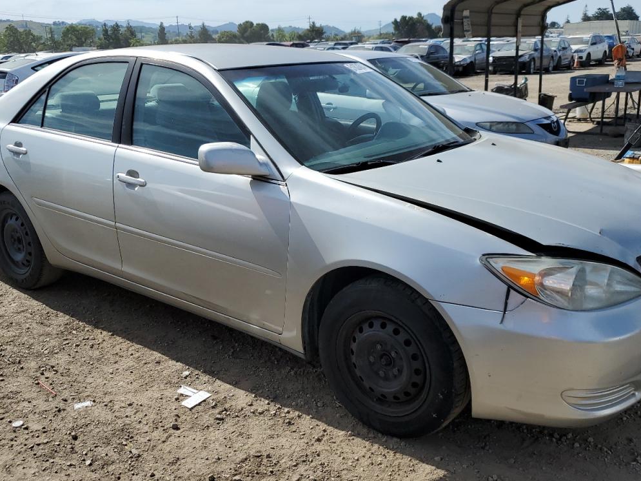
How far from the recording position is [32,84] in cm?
443

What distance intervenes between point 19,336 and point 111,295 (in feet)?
2.40

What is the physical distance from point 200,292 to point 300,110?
1.09 meters

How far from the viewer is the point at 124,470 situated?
9.33ft

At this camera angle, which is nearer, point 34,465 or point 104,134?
point 34,465

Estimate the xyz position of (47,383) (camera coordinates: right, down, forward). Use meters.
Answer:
(-1.49, 0.78, 3.58)

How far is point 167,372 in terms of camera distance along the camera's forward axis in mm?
3654

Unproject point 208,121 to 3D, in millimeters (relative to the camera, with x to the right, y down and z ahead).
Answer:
(-585, -624, 3435)

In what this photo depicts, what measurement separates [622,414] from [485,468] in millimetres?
787

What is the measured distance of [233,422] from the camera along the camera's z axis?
3.16 meters

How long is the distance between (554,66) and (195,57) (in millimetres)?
30187

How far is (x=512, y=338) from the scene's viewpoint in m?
2.45

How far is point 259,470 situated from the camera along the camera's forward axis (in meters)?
2.81

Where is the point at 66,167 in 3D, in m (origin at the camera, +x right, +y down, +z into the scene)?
(-1.54, -0.44, 3.97)

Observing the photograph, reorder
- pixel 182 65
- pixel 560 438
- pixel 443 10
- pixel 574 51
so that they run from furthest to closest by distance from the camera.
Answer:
1. pixel 574 51
2. pixel 443 10
3. pixel 182 65
4. pixel 560 438

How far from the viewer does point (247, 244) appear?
315 cm

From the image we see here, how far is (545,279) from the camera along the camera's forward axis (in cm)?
245

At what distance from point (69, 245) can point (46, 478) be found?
5.63 ft

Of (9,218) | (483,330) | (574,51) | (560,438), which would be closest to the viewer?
(483,330)

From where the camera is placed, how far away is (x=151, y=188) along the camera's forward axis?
3.52 metres

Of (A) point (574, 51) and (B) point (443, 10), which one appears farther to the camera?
(A) point (574, 51)

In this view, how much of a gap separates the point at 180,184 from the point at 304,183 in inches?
30.1

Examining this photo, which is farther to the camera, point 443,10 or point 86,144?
point 443,10
